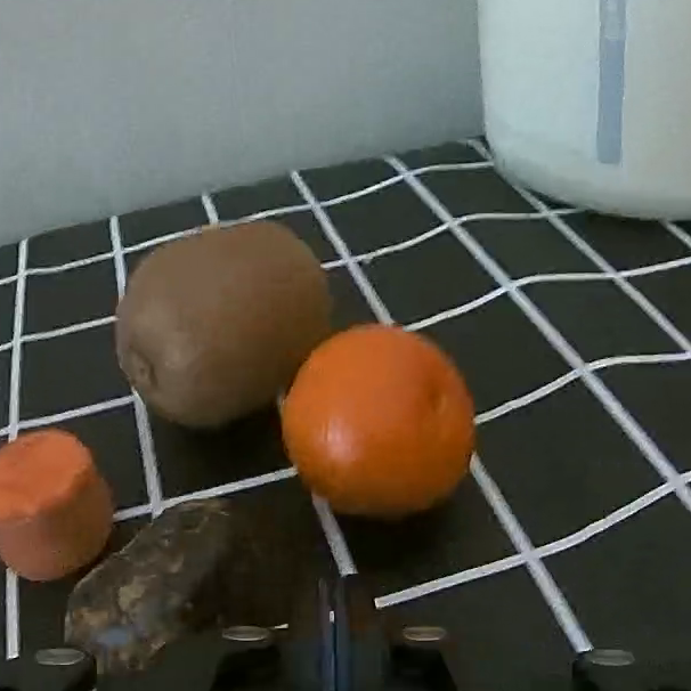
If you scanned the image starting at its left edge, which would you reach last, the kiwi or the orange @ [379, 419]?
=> The orange
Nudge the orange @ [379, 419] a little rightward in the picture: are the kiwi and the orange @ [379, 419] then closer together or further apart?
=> Further apart
